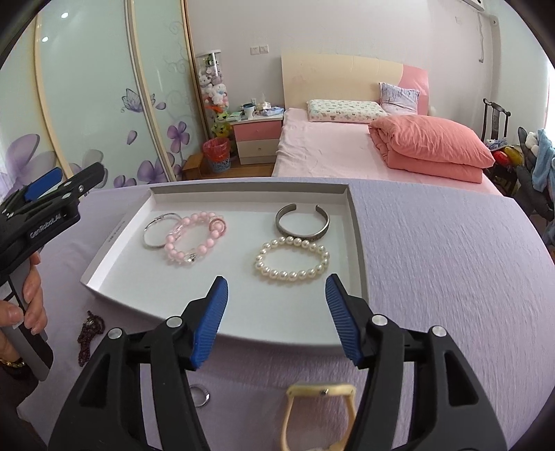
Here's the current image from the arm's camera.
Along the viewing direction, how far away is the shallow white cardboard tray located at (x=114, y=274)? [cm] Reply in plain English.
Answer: The distance between the lens and the shallow white cardboard tray located at (x=114, y=274) is 23.0 centimetres.
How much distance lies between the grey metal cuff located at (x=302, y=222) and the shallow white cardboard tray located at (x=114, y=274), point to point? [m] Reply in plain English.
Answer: Taking depth into account, the grey metal cuff located at (x=302, y=222) and the shallow white cardboard tray located at (x=114, y=274) are 0.273 metres apart.
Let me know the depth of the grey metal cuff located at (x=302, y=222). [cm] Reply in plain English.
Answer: From the viewpoint of this photo, the grey metal cuff located at (x=302, y=222) is 27.1 centimetres away.
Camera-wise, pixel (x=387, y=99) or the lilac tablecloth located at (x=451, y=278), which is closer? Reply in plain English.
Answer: Between the lilac tablecloth located at (x=451, y=278) and pixel (x=387, y=99), the nearer to the camera turns out to be the lilac tablecloth located at (x=451, y=278).
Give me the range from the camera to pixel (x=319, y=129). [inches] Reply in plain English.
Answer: The camera sees pixel (x=319, y=129) at a depth of 54.6 inches.
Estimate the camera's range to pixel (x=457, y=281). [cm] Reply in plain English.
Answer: The estimated depth of pixel (x=457, y=281) from the camera is 17.8 centimetres.
